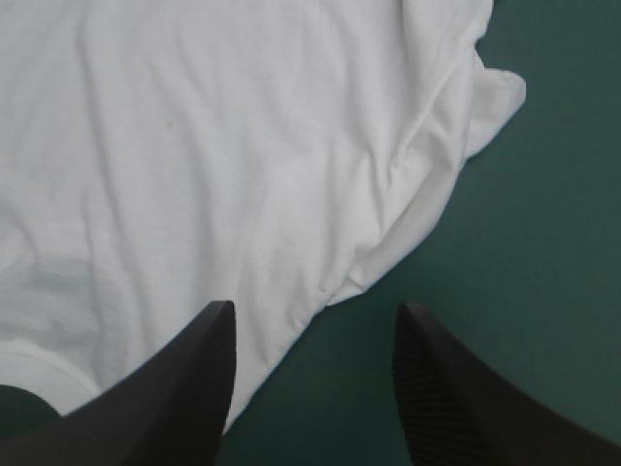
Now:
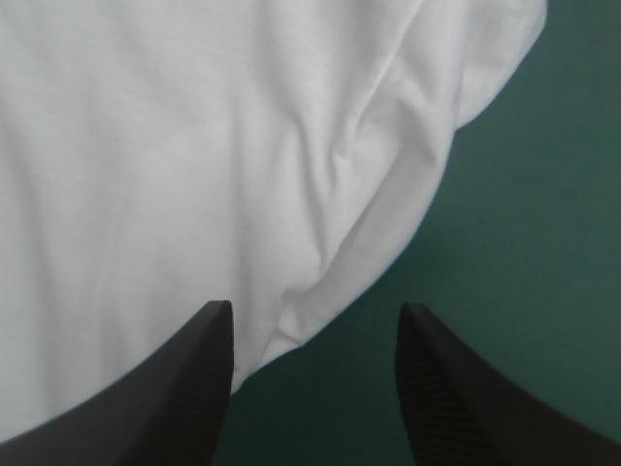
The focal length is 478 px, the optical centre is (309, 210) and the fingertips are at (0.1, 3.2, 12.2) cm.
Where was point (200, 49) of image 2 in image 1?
[311, 111]
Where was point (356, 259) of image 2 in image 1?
[403, 232]
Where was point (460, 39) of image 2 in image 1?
[468, 101]
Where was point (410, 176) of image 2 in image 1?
[437, 178]
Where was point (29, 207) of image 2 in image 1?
[203, 199]
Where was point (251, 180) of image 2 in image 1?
[339, 183]
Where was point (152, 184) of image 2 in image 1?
[279, 186]
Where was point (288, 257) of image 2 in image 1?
[359, 228]
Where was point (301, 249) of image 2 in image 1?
[367, 224]
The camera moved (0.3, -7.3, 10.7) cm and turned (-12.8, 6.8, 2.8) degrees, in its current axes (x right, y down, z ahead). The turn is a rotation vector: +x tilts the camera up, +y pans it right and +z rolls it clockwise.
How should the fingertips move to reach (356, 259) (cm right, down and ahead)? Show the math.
In image 1: (403, 232)
Lens distortion: small
With the camera's turn undone = (403, 232) rotated by (12.8, -6.8, -2.8) degrees = (344, 121)
Parallax in y = 121 - 259 = -138 px
Pixels from centre = 121 - 210 = -89 px
Depth = (focal length * move down - pixels from centre * move ahead) / parallax = (478 * (-7.3) - (-89) * 10.7) / (-138) = (-3489.4 - (-952.3)) / (-138) = -2537.1 / (-138) = 18.4 cm
Right of the camera = (x - centre x) * depth / focal length = (356 - 309) * 18.4 / 478 = 1.8 cm
Down from the camera = (y - centre y) * depth / focal length = (259 - 210) * 18.4 / 478 = 1.9 cm
Offset = (right, down, depth) - fingertips = (1.8, 1.9, 18.4) - (0.1, 3.2, 12.2) = (1.7, -1.3, 6.2) cm
Between the fingers? no
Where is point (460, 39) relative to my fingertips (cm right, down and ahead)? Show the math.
In image 1: (468, 101)
Lens distortion: small
With the camera's turn undone = (468, 101) rotated by (12.8, -6.8, -2.8) degrees = (409, -21)
Parallax in y = -21 - 39 = -60 px
Pixels from centre = -21 - 210 = -231 px
Depth = (focal length * move down - pixels from centre * move ahead) / parallax = (478 * (-7.3) - (-231) * 10.7) / (-60) = (-3489.4 - (-2471.7)) / (-60) = -1017.7 / (-60) = 17.0 cm
Right of the camera = (x - centre x) * depth / focal length = (460 - 309) * 17.0 / 478 = 5.4 cm
Down from the camera = (y - centre y) * depth / focal length = (39 - 210) * 17.0 / 478 = -6.1 cm
Offset = (right, down, depth) - fingertips = (5.4, -6.1, 17.0) - (0.1, 3.2, 12.2) = (5.3, -9.3, 4.8) cm
Between the fingers? no
